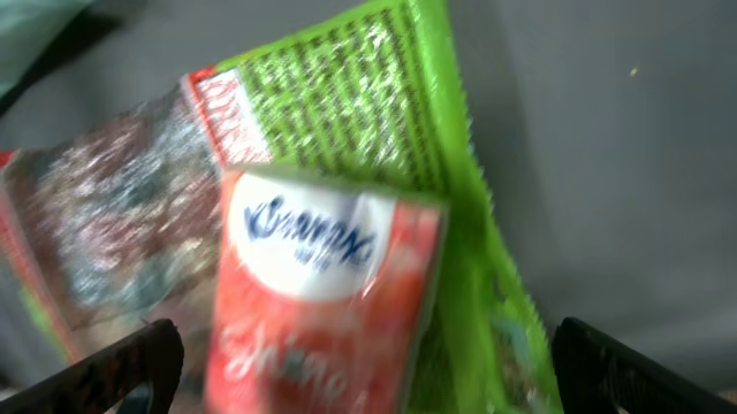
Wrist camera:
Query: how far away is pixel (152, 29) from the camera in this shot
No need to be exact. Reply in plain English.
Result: Pixel (152, 29) is at a depth of 12 cm.
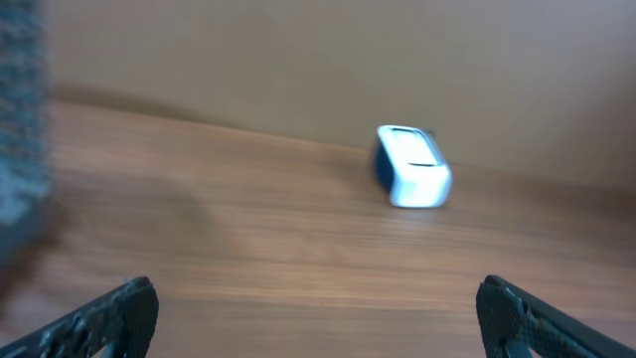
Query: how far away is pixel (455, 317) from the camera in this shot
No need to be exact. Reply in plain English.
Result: Pixel (455, 317) is at a depth of 33 cm.
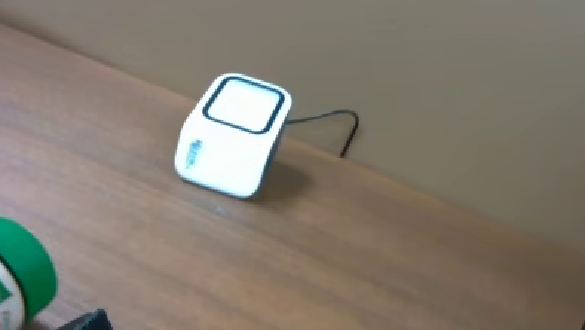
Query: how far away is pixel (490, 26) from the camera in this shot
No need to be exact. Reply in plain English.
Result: Pixel (490, 26) is at a depth of 53 cm.
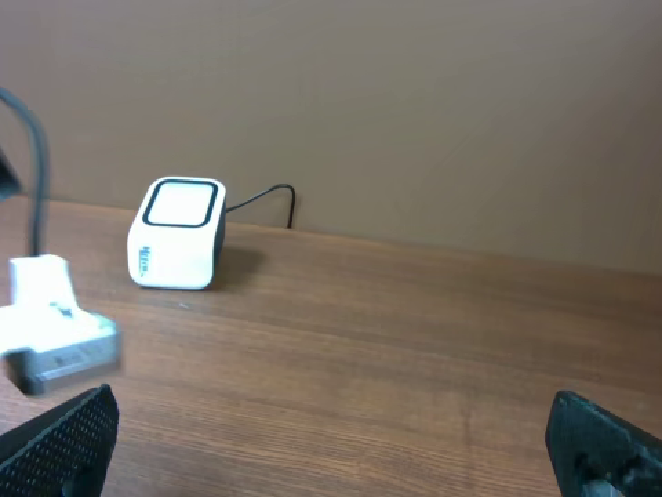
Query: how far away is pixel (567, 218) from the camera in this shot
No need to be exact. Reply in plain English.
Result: Pixel (567, 218) is at a depth of 59 cm.
